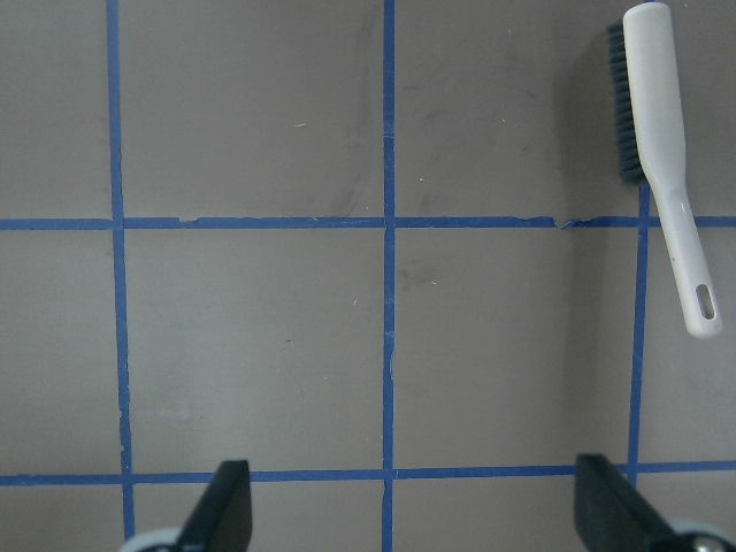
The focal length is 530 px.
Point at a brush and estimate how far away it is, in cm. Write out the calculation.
Position in the image: (650, 129)
Edge pixels: (625, 179), (685, 168)
Apparent size = √((685 - 625)² + (179 - 168)²) = 61 px
True size ≈ 5.5 cm
Depth = focal length · true size / apparent size = 530 · 5.5 / 61 = 47.8 cm
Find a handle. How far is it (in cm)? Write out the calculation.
Position in the image: (696, 290)
Edge pixels: (670, 186), (707, 337)
Apparent size = √((707 - 670)² + (337 - 186)²) = 155 px
True size ≈ 12.5 cm
Depth = focal length · true size / apparent size = 530 · 12.5 / 155 = 42.7 cm
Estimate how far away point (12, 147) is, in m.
0.468
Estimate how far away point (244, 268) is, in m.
0.486
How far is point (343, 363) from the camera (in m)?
0.498
